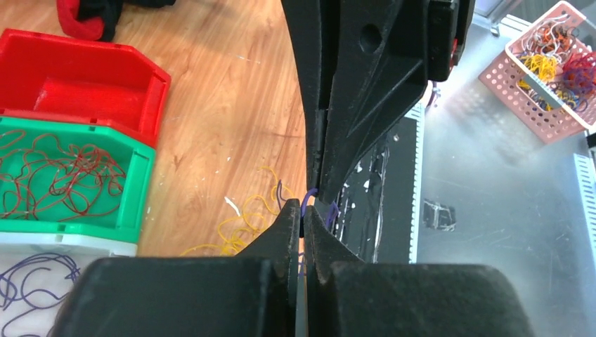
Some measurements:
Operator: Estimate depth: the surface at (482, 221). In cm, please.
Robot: 49.9
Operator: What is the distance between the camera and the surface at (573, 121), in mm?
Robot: 532
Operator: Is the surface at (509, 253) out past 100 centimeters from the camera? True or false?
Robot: false
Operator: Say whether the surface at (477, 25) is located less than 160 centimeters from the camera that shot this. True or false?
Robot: true
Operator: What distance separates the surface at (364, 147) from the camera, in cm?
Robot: 15.3
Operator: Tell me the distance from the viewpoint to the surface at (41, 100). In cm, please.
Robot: 41.1
